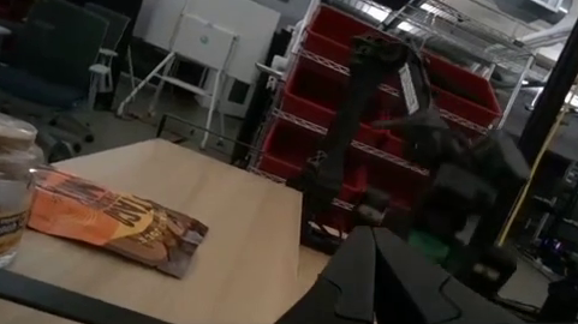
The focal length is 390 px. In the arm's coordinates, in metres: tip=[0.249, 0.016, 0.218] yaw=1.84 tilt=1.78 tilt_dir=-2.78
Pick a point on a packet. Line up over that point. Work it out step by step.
Packet: at (121, 222)
Spot straight below the gripper: below the picture
Error right in the picture ≈ -0.122 m
Error up in the picture ≈ 0.124 m
Picture right, in the arm's axes = (cos(yaw), sin(yaw)) = (cos(1.84), sin(1.84)) = (-0.266, 0.964)
Picture up, in the arm's axes = (-sin(yaw), cos(yaw)) = (-0.964, -0.266)
Move = error right · picture right + error up · picture up = -0.122 · (-0.266, 0.964) + 0.124 · (-0.964, -0.266) = (-0.087, -0.151) m
New position = tip + move = (0.249, 0.016) + (-0.087, -0.151) = (0.162, -0.135) m
Length of the move = √((-0.087)² + (-0.151)²) = 0.174 m
Already lined up (within 0.02 m)? 0.174 ≥ 0.02, so no
